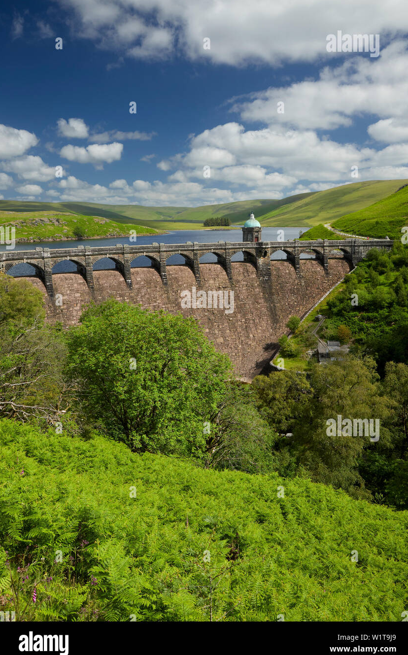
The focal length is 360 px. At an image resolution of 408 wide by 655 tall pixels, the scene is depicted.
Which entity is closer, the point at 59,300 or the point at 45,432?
the point at 45,432

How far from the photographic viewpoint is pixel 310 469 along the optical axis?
30873mm

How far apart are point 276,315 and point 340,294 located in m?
13.0

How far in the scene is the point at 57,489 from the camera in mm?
10765

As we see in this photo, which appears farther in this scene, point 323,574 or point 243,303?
point 243,303

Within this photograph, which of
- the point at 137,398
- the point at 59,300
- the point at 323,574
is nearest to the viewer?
the point at 323,574

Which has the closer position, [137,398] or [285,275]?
[137,398]

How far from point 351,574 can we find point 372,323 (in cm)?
5526

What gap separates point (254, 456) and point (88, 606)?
23.7m

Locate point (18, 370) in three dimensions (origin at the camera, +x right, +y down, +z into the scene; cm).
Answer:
(-1271, 297, 2501)

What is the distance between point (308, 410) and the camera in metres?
34.8

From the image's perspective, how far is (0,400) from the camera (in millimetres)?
21059

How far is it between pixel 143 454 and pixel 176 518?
7.10m

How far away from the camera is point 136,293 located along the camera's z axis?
56.9 meters

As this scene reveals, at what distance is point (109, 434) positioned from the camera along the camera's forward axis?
75.6 feet

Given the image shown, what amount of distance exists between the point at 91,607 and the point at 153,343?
17.7 m

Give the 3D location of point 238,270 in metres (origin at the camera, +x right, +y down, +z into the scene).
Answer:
(6.42, -10.62, 67.38)

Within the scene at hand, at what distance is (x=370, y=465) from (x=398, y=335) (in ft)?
88.1

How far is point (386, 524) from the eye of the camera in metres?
16.7

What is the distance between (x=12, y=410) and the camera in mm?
20807

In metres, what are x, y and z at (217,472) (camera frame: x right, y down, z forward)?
(0.69, 7.64, 19.10)

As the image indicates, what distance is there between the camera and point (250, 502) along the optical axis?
16.1 meters
